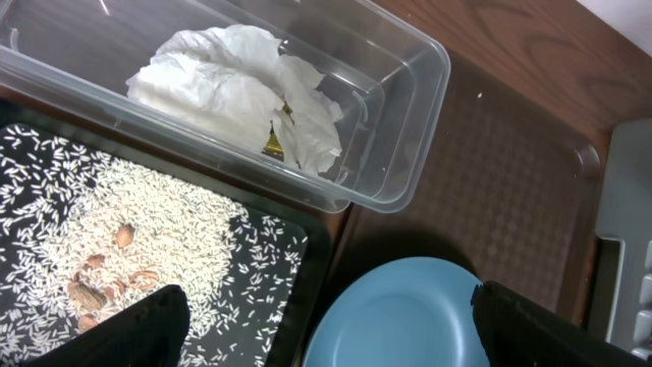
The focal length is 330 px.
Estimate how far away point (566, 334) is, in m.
0.061
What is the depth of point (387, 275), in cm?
29.6
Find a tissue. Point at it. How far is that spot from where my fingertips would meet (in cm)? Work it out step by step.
Where the fingertips would meet: pixel (325, 301), depth ≈ 9.5 cm
Tissue: pixel (218, 80), depth ≈ 22.1 cm
Forward = object depth - fingertip depth = 22.1 - 9.5 = 12.6 cm
Right of the fingertips ≈ -7.3 cm
Down from the fingertips ≈ -10.3 cm
Total distance = √(forward² + right² + down²) = √(12.6² + (-7.3)² + (-10.3)²) = 17.8 cm
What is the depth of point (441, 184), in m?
0.352
